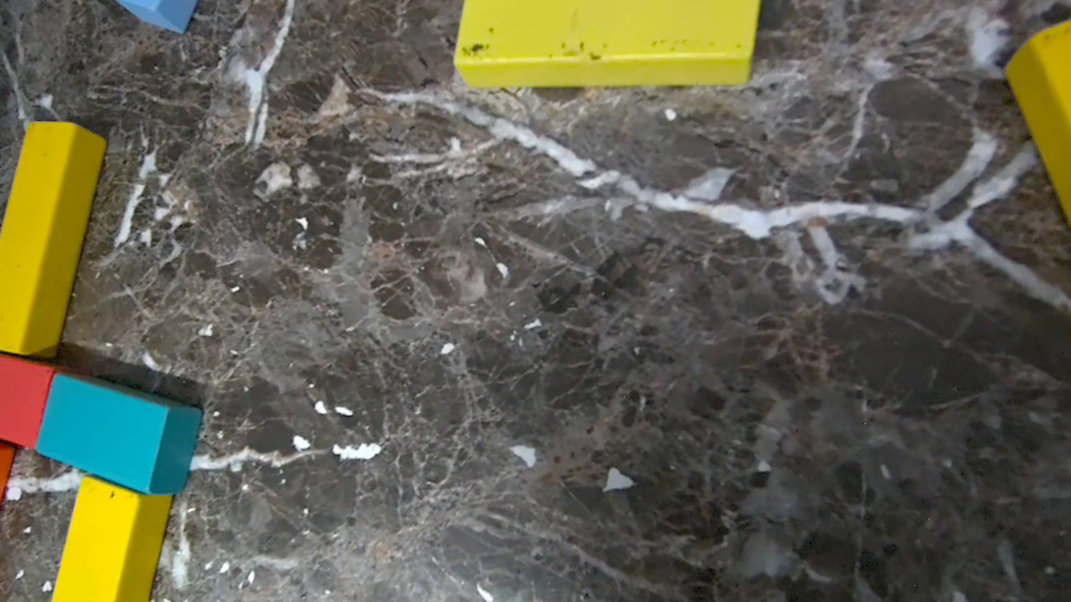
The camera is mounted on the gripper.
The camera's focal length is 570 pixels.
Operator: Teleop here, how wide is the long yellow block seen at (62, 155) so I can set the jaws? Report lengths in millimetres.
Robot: 32 mm
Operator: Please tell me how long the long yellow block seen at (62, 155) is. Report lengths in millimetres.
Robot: 89 mm
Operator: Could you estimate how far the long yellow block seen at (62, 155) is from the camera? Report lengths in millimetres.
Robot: 232 mm
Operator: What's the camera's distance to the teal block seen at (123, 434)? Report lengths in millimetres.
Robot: 202 mm
